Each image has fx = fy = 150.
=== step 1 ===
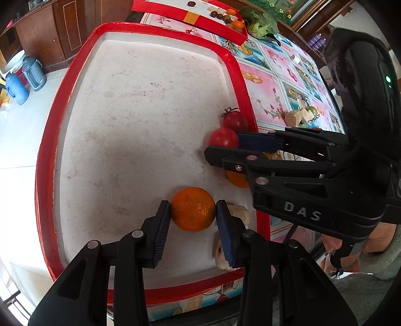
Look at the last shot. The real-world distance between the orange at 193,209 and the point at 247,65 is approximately 11.1 inches.
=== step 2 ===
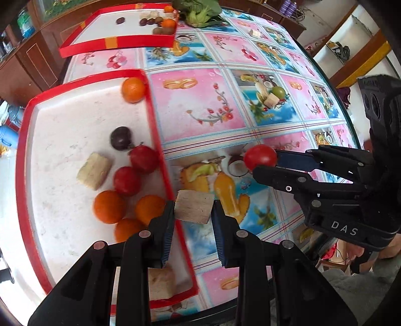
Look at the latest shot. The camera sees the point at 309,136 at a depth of 9.6 inches.
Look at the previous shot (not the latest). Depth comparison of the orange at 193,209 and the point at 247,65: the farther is the point at 247,65.
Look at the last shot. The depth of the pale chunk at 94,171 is 5.3 inches.
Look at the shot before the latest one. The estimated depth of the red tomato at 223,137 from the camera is 5.3 inches.
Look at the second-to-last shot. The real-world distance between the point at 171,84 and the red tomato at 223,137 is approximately 3.6 inches.
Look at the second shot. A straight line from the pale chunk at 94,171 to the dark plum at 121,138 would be 1.8 inches long.
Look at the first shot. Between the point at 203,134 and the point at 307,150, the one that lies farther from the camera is the point at 203,134.
